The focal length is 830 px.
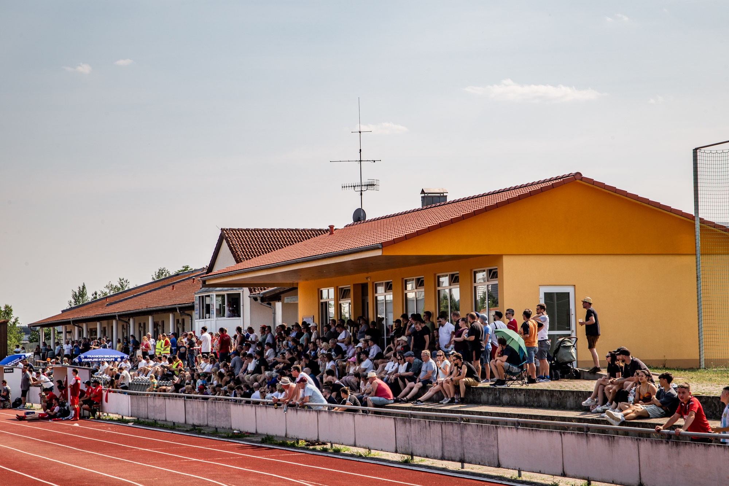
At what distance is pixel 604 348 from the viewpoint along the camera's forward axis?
19750 millimetres

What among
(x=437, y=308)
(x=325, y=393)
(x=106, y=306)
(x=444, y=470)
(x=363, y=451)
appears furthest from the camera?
(x=106, y=306)

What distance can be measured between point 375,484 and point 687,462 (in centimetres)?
433

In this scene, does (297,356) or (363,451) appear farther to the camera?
(297,356)

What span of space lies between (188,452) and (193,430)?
427 centimetres

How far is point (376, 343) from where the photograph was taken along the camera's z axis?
2078 centimetres

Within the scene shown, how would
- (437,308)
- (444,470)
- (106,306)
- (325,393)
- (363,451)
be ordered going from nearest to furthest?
(444,470) < (363,451) < (325,393) < (437,308) < (106,306)

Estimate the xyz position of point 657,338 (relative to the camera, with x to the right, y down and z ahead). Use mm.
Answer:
(7093, 2313, 20141)

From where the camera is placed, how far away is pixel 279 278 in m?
29.0

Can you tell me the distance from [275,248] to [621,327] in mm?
25734

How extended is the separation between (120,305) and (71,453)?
38497 mm

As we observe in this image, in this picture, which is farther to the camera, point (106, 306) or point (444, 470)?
point (106, 306)

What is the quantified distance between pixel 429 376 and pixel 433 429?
12.2 ft

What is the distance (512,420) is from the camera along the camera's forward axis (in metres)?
11.7

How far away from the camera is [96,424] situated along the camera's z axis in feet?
79.3

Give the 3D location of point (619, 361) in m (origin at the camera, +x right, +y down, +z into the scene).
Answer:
(4.06, 1.88, 13.23)

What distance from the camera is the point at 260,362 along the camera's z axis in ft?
78.6

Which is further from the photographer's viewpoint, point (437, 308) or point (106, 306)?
point (106, 306)

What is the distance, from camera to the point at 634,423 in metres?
11.7

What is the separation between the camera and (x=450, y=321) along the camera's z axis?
2234 centimetres

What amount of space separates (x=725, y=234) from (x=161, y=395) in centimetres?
1524

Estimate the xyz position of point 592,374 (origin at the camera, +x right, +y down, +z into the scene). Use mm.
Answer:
(4694, 2705, 17094)

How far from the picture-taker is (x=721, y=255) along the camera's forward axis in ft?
67.5
